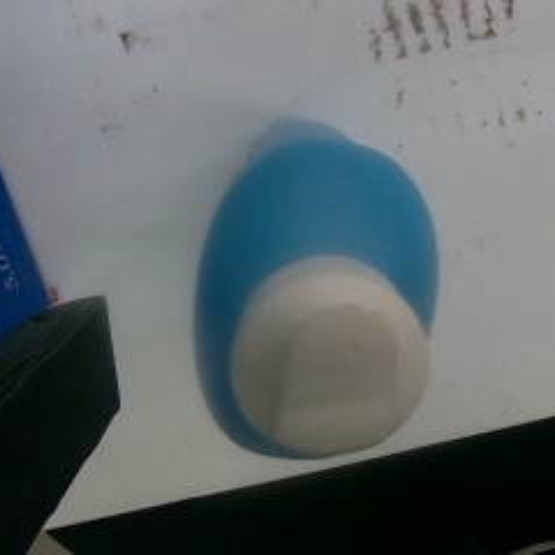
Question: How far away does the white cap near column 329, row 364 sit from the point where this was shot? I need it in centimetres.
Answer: 7.5 centimetres

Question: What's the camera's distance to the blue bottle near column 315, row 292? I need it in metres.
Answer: 0.075 metres

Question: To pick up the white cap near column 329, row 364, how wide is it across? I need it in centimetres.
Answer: 3.1 centimetres

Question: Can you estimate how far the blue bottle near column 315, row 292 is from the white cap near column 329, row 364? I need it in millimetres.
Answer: 11 millimetres

